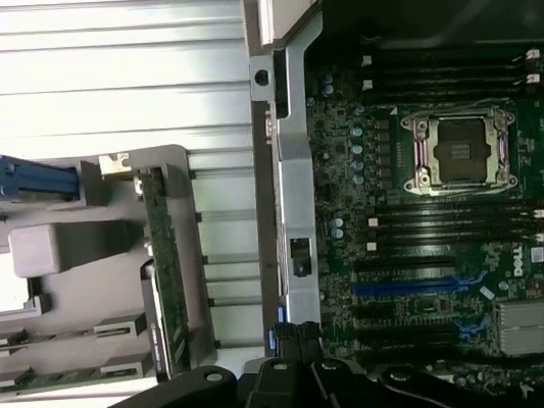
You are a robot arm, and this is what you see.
Compared with the spot at pixel <295, 383>, the spot at pixel <1, 323> is farther from the lens by 0.260 m.
The distance from the camera to the spot at pixel <61, 164> is 0.366 m.
From the lens, the empty processor socket at pixel <458, 149> is about 0.353 m away.
Between the empty processor socket at pixel <458, 149> and the spot at pixel <19, 248>, the distance is 0.340 m.
The difference in camera distance, the spot at pixel <236, 251> minus the spot at pixel <303, 246>, is 0.169 m.
The camera sees the spot at pixel <19, 248> at a depth of 0.223 m.
The distance of the spot at pixel <61, 164> from the spot at pixel <236, 251> is about 0.178 m.
In this image, the depth of the spot at pixel <156, 90> is roughly 0.373 m.
